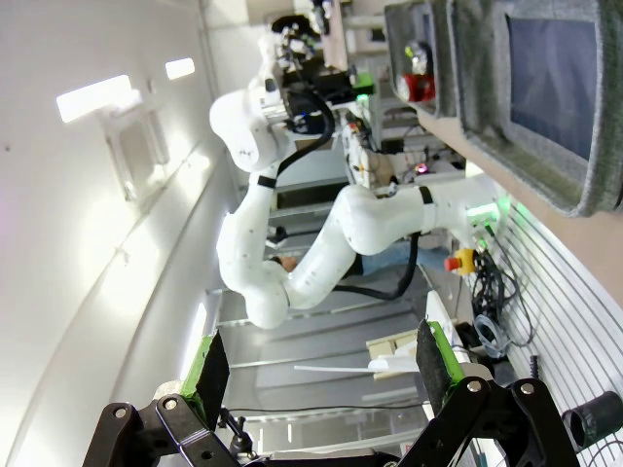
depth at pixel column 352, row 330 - 369 cm
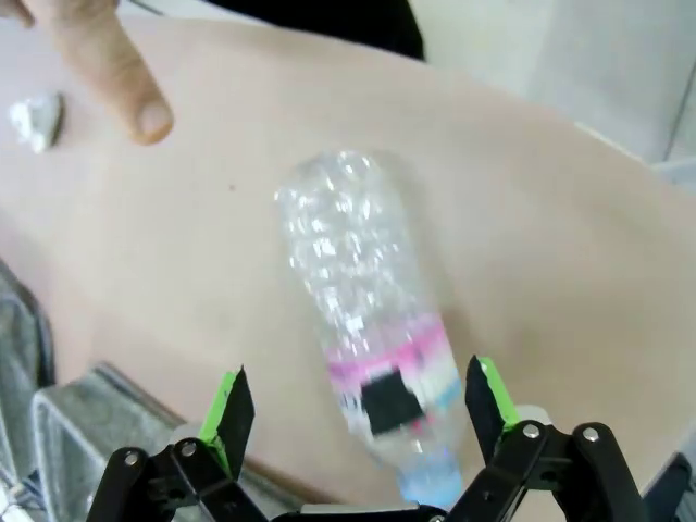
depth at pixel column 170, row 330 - 26 cm
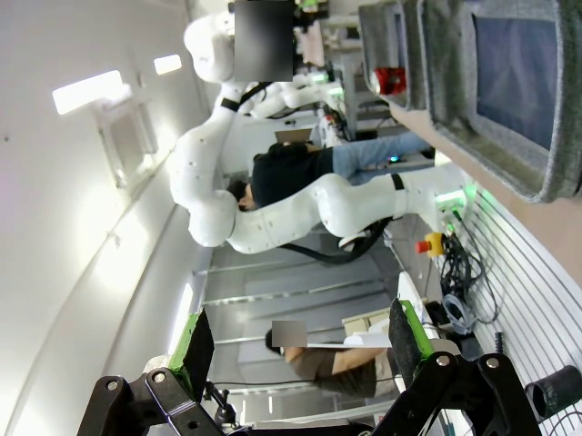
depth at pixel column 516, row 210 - 40 cm
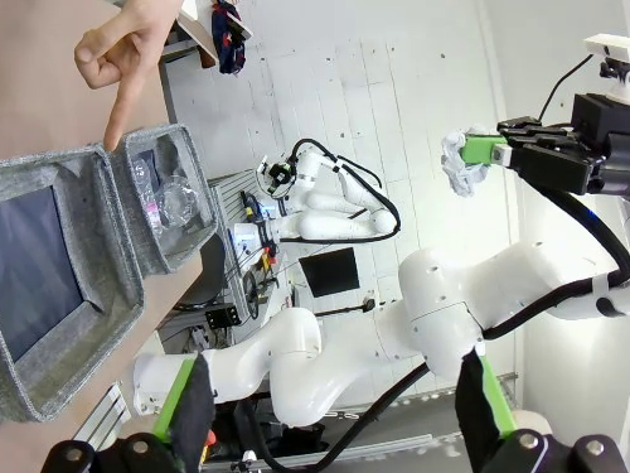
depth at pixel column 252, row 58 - 327 cm
